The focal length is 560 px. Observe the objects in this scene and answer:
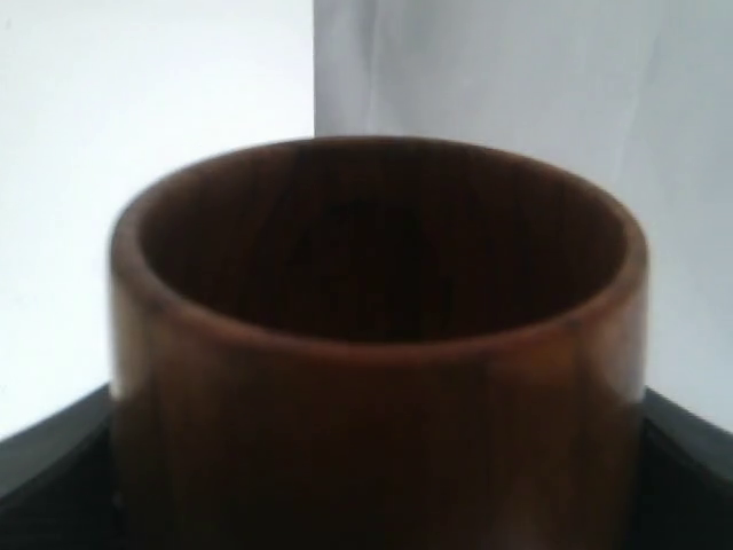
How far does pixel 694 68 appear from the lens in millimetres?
397

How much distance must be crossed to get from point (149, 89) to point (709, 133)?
37.3cm

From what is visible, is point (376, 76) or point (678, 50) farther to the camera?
point (376, 76)

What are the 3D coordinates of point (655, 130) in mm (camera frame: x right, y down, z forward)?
(215, -91, 422)

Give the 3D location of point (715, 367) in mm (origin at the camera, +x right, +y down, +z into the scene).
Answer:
(277, 91, 452)

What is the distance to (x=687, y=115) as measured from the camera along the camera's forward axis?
40.8cm

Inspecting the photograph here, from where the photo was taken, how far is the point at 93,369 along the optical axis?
0.314 m

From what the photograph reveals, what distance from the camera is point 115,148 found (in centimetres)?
29.4

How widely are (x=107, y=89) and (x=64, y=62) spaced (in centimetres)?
2.4

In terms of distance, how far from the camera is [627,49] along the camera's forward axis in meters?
0.415

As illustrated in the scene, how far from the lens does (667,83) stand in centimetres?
40.8

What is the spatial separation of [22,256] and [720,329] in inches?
18.58

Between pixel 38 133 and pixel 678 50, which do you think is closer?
pixel 38 133

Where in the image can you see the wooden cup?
(378, 345)

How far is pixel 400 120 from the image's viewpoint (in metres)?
0.542

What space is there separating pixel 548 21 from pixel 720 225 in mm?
199

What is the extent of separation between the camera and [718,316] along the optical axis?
1.438 ft

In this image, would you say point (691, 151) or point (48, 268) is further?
point (691, 151)
